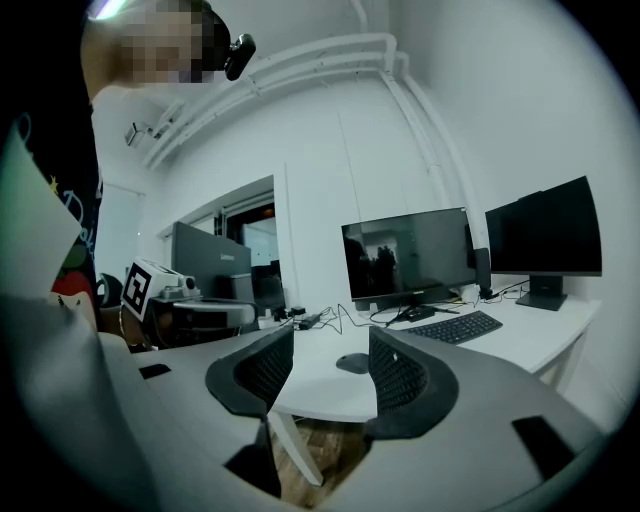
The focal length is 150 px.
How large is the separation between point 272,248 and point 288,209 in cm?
42.7

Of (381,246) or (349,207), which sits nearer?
(381,246)

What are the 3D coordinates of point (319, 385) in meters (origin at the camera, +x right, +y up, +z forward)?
(-0.015, -0.325, 0.306)

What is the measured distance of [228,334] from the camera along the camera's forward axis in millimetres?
173

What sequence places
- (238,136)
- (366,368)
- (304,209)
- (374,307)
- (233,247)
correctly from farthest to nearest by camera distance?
(238,136) → (304,209) → (374,307) → (233,247) → (366,368)

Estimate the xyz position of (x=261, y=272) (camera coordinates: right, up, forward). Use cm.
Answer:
(-58.1, -16.3, 130.8)

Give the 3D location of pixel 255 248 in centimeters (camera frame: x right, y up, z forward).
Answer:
(-66.3, 5.9, 135.7)

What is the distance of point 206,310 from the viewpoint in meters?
0.137

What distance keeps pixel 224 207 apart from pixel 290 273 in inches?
43.41

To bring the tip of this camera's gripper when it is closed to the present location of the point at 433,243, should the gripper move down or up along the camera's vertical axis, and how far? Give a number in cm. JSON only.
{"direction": "up", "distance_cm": 10.3}

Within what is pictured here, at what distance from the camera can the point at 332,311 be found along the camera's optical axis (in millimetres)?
869

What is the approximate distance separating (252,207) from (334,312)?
1.184m

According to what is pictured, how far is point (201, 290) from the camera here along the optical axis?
0.346 meters

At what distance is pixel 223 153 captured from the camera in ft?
4.132

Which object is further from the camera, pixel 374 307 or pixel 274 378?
pixel 374 307

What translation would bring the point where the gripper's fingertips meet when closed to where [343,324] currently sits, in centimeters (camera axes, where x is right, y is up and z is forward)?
(9.2, -27.7, 56.7)

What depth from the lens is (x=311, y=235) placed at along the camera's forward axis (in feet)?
3.202

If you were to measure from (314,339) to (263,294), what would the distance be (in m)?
0.499

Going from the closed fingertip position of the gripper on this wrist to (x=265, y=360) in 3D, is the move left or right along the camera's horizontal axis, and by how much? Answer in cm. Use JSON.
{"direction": "left", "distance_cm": 2.8}

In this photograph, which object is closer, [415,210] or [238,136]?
[415,210]

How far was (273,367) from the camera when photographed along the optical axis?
8.0 cm

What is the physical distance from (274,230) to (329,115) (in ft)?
3.656

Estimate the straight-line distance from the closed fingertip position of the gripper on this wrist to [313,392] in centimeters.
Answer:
32.5

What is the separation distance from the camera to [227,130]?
130.4cm

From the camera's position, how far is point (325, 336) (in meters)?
0.578

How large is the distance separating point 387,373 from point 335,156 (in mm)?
1193

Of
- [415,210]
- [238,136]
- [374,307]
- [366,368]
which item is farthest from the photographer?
[238,136]
